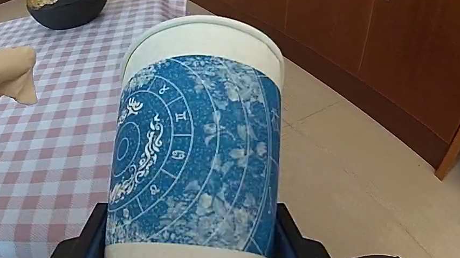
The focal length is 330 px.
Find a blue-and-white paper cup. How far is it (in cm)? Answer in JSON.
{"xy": [198, 129], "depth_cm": 8.8}
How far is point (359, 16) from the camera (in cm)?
87.9
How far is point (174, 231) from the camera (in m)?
0.078
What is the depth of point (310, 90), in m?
1.121
